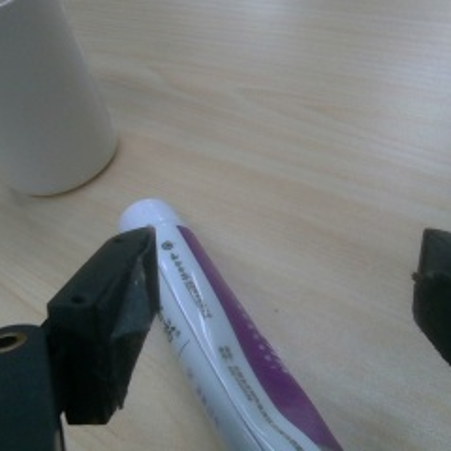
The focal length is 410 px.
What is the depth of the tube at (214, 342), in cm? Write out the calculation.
Physical size ~ 2.8 cm
Endpoints: (183, 364), (249, 318)
Size in pixels = sqrt((249 - 183)**2 + (364 - 318)**2) = 80 px
Distance = focal length * physical size / size in pixels = 410 * 2.8 / 80 = 14.3 cm
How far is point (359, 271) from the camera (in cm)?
17.6
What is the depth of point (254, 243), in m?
0.193
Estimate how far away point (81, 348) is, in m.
0.068
